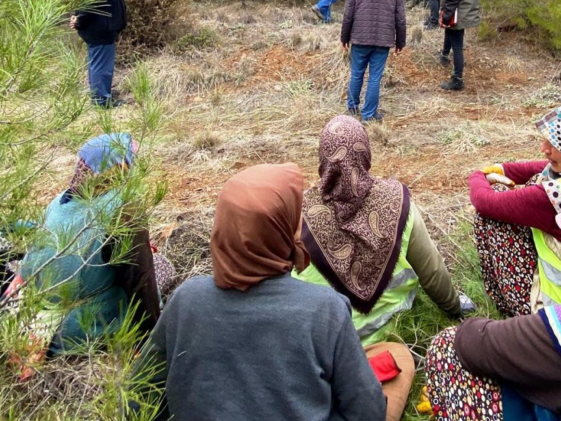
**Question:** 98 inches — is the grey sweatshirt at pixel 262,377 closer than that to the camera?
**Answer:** yes

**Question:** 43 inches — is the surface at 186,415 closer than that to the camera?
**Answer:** no

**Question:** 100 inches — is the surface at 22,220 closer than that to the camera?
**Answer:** yes

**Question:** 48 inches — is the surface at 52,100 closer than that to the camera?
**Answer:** no

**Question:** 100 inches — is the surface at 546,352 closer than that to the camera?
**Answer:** yes

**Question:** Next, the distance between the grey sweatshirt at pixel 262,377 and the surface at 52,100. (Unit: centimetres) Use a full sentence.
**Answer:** The 3D distance between the grey sweatshirt at pixel 262,377 and the surface at 52,100 comes to 76 centimetres.

